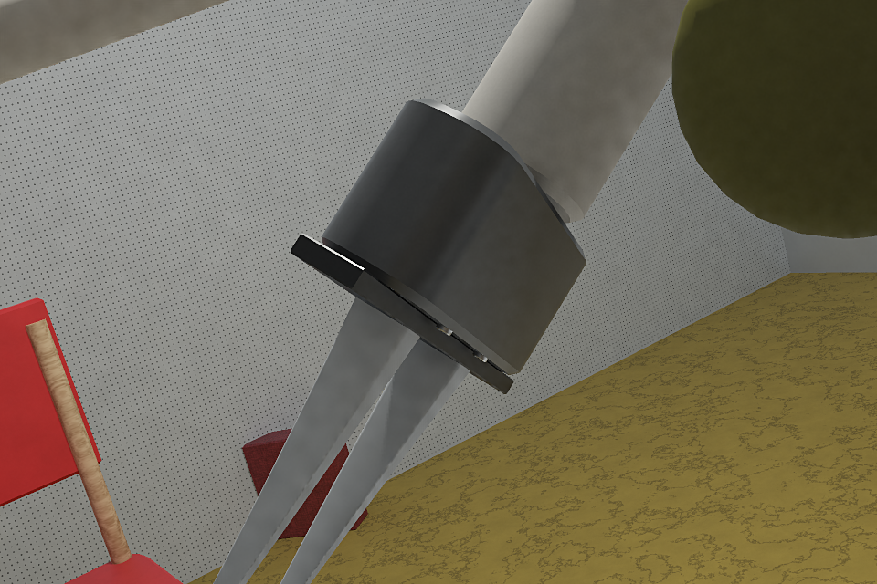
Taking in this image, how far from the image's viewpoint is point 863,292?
3226mm

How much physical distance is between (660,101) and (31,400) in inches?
96.08

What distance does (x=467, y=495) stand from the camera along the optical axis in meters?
2.530

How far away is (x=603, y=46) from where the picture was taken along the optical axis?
295 millimetres

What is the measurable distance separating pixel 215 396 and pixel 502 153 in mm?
2335

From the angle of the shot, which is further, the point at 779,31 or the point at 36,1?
the point at 779,31

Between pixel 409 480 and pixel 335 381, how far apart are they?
8.181 ft

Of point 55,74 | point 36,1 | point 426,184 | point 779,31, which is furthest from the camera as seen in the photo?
point 55,74

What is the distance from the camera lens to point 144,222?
241.1cm

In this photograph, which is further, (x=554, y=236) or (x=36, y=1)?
(x=554, y=236)

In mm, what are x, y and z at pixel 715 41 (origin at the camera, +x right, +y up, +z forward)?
(48, 44, 178)

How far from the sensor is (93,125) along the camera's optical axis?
2344 millimetres

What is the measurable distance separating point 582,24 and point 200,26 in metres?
2.339

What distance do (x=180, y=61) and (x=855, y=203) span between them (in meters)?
2.440

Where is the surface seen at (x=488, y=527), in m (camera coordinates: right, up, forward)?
(0.113, -0.536, 2.314)

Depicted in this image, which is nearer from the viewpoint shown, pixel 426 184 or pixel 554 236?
pixel 426 184

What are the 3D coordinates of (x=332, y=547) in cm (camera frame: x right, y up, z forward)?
(-3.3, -8.1, 32.2)

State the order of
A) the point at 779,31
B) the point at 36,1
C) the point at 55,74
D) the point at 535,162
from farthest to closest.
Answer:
the point at 55,74 → the point at 535,162 → the point at 779,31 → the point at 36,1

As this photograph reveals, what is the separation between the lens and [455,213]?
263mm

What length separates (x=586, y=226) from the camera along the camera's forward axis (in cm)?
315.5

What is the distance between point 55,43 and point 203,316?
94.96 inches

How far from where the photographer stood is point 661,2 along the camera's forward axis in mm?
298

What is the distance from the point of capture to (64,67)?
2308mm
